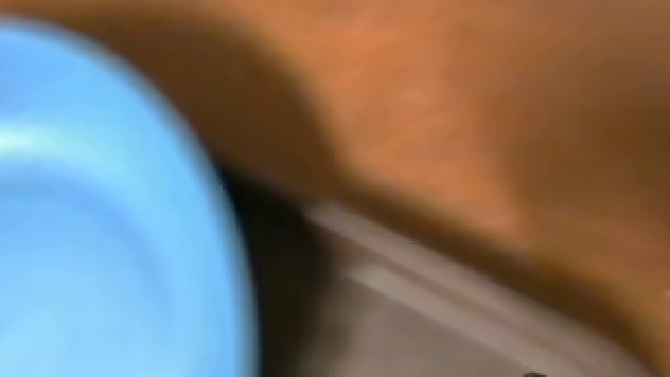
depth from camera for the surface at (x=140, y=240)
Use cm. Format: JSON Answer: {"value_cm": 23.4}
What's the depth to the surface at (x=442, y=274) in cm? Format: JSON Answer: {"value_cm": 21.7}
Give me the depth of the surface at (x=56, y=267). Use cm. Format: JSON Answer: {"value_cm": 24.4}
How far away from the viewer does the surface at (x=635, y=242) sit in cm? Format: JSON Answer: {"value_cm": 21.3}
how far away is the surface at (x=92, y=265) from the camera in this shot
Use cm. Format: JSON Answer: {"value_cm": 24.0}
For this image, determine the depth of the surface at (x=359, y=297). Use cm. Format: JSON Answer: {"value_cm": 22.4}
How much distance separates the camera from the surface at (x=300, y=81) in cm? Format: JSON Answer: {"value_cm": 24.4}
